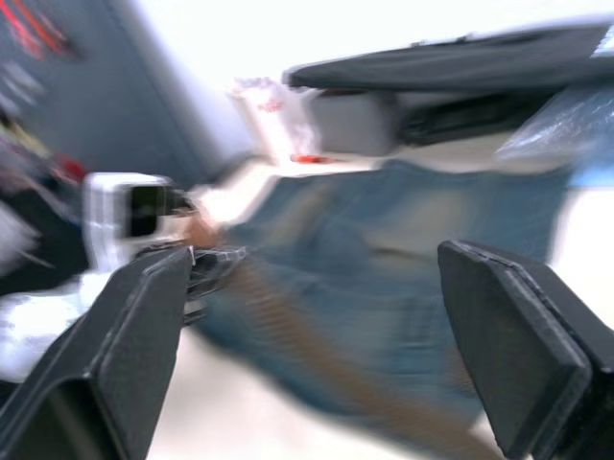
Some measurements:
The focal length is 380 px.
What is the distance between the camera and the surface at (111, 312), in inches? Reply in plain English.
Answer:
The surface at (111, 312) has a depth from the camera of 2.6 inches.
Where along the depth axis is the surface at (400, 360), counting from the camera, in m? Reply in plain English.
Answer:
The surface at (400, 360) lies at roughly 0.305 meters from the camera.
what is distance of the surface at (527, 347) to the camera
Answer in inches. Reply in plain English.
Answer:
The distance between the lens and the surface at (527, 347) is 2.5 inches.
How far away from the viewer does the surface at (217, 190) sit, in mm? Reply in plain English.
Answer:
The range from the camera to the surface at (217, 190) is 781 millimeters.
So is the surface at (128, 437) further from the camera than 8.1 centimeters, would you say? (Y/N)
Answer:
N.
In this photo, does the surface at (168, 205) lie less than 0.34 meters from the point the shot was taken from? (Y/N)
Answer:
Y.
